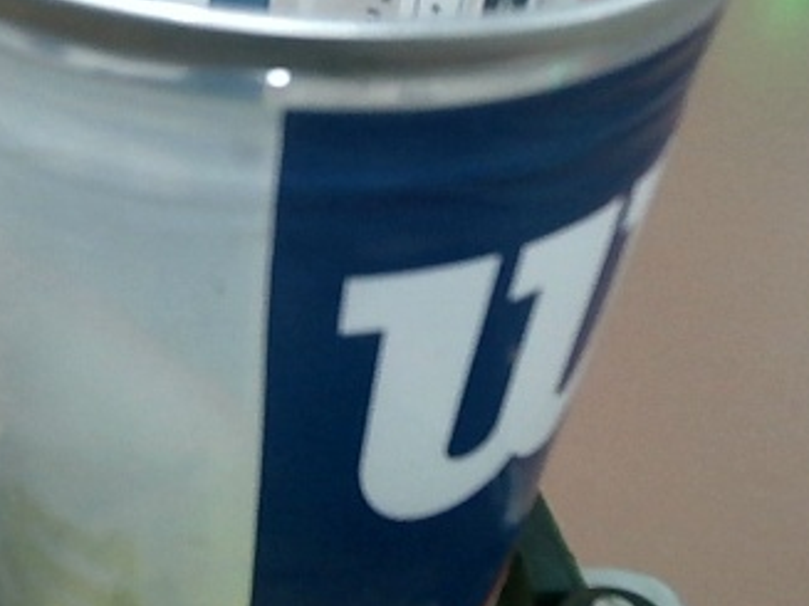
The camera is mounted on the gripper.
What's the z-distance of the can from the camera? (Unit: cm) Digits only.
Answer: 6.8
teleop check: sideways distance from claw to the can? (Unit: cm)
Answer: 1.0 right
What vertical offset, in the gripper frame, lies between the can and the gripper's approach axis? (Unit: cm)
Answer: 8.0 up
